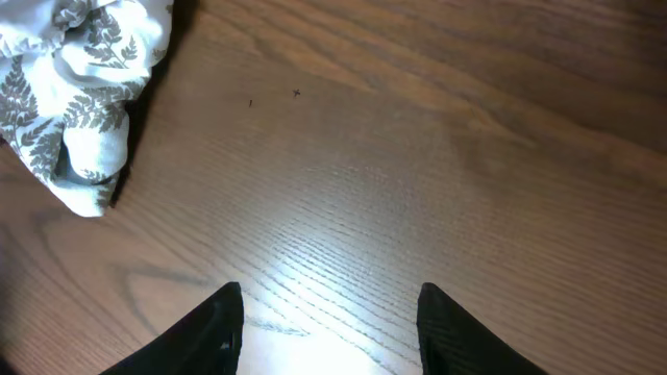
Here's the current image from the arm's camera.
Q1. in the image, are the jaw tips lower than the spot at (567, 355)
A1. No

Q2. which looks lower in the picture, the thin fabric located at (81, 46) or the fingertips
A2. The fingertips

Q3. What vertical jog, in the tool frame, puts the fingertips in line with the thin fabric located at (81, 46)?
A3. Up by 6 centimeters

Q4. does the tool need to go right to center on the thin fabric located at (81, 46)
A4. No

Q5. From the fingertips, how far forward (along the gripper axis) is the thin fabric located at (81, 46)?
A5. Approx. 21 centimeters

